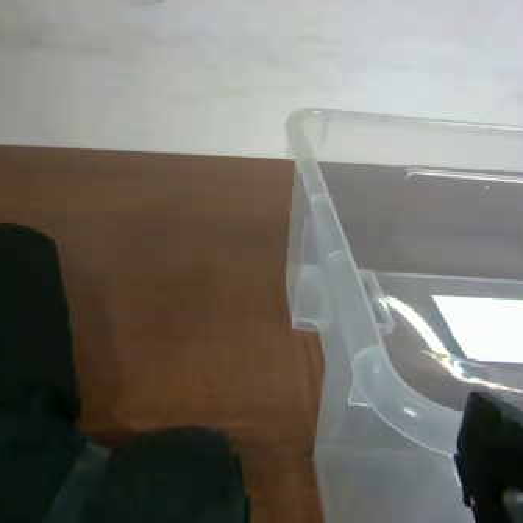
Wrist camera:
**sideways move needed to align with the container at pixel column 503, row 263?
A) 24.1 centimeters to the right
B) 24.1 centimeters to the left**
A

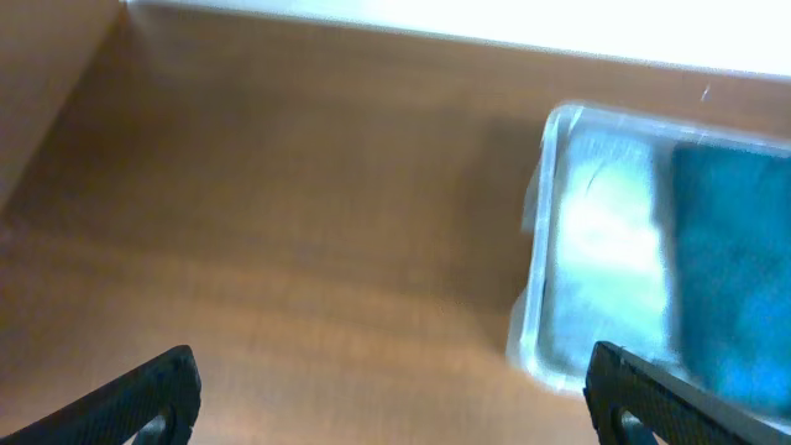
**sideways move needed to align with the blue cloth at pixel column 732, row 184?
A) 31.9 centimeters to the right
B) 31.9 centimeters to the left**
A

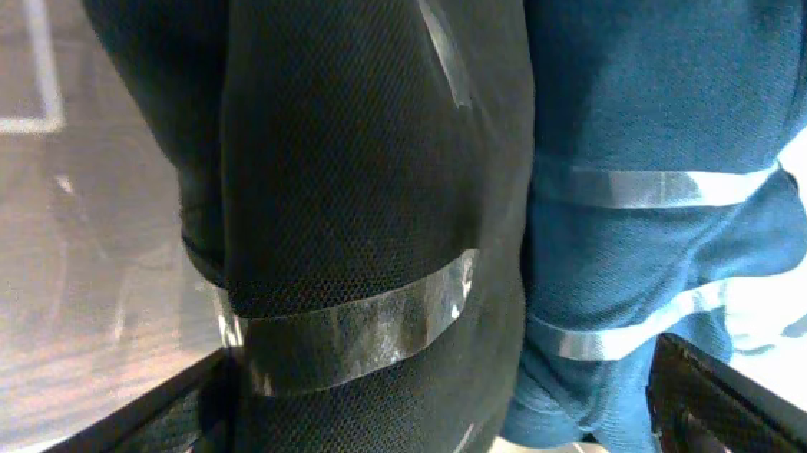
**sideways move needed to align with the blue cloth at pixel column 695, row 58?
A) 7.4 centimeters to the right
B) 7.4 centimeters to the left**
A

